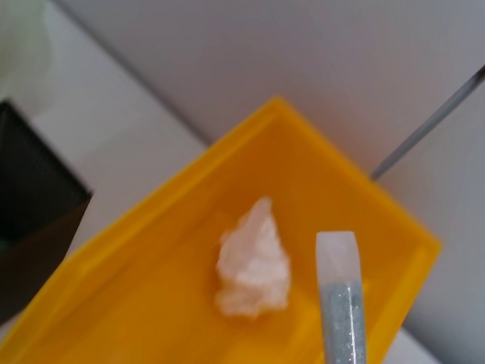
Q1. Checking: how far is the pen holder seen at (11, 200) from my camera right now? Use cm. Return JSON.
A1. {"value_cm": 33.0}

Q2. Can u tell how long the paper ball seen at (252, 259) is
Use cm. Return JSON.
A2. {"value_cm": 7.5}

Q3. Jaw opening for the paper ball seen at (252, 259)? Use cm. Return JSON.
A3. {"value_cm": 4.8}

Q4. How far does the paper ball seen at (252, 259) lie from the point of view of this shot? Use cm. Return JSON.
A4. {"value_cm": 36.7}

